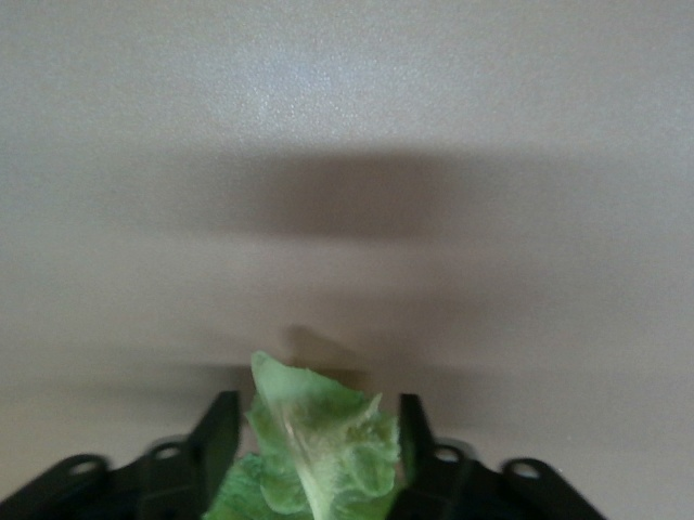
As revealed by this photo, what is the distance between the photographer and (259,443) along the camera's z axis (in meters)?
0.169

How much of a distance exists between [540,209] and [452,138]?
40 mm

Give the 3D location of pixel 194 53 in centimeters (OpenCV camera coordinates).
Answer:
(-5.1, -6.8, 13.6)

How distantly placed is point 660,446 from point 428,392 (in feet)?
0.328

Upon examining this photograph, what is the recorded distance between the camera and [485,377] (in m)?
0.165

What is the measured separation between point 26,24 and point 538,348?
211mm

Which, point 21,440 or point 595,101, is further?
point 21,440

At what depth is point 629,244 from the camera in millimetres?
149

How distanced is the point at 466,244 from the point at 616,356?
7.6 cm

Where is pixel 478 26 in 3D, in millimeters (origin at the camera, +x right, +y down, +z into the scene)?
(41, -74, 131)

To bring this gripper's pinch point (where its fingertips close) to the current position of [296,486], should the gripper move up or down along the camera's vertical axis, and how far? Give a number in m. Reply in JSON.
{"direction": "down", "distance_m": 0.030}

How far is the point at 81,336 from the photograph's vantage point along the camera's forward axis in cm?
16.5

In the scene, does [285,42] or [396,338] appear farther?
[396,338]

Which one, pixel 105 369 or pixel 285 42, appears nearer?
pixel 285 42

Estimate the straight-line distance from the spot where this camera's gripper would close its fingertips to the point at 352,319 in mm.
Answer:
40

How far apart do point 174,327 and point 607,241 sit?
0.541 ft

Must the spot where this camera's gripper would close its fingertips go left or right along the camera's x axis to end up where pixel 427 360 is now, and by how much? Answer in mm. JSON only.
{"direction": "right", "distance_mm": 41}

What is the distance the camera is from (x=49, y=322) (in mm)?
164

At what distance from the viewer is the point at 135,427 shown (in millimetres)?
177

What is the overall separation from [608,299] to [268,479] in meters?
0.151

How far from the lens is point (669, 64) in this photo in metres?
0.133

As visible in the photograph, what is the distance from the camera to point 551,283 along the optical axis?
6.06 inches

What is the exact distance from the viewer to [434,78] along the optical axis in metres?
0.136

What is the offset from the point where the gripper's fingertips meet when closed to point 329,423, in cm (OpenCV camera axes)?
(0.4, -0.5, -2.1)

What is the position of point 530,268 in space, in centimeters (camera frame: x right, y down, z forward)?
(6.6, 0.2, 15.3)
